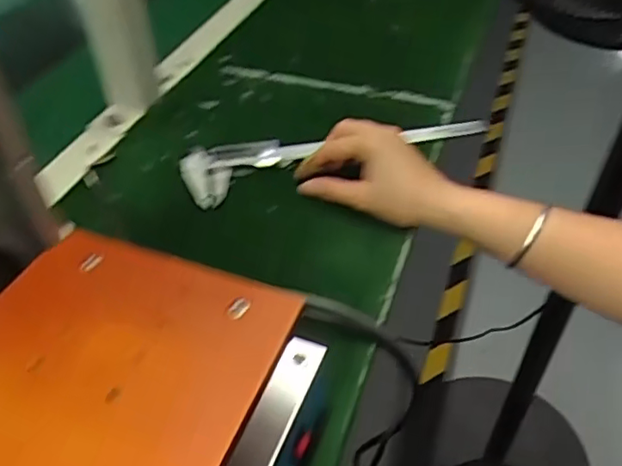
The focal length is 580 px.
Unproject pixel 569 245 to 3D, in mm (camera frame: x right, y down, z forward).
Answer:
(184, 9, 412)

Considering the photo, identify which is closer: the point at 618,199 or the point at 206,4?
the point at 618,199

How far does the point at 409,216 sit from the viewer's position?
1.486 ft

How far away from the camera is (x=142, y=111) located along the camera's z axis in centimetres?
61.5

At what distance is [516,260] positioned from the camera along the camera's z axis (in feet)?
1.411

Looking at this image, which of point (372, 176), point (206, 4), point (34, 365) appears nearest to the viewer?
point (34, 365)

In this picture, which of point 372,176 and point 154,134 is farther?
point 154,134

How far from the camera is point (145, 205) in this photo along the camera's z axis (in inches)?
19.77

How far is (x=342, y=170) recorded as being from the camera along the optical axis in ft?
1.607

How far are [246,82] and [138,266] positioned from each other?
402 millimetres

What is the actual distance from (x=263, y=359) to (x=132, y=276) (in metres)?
0.081

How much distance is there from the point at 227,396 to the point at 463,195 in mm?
261

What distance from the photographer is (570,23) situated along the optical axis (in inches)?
24.07

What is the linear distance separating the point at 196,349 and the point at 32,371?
70 millimetres

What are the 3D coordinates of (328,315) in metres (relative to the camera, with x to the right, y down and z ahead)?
(0.012, 0.056, 0.395)

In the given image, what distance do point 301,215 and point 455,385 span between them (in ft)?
2.607

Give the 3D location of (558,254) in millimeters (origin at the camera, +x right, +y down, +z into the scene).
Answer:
(177, 16, 415)

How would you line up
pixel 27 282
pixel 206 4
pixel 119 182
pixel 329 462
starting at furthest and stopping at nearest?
1. pixel 206 4
2. pixel 119 182
3. pixel 329 462
4. pixel 27 282

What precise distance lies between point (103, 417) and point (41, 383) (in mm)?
34

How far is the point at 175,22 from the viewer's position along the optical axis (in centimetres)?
131.8

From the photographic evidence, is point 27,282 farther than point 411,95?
No

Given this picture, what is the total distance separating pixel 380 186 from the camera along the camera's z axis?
45.7 centimetres

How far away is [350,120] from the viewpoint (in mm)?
492
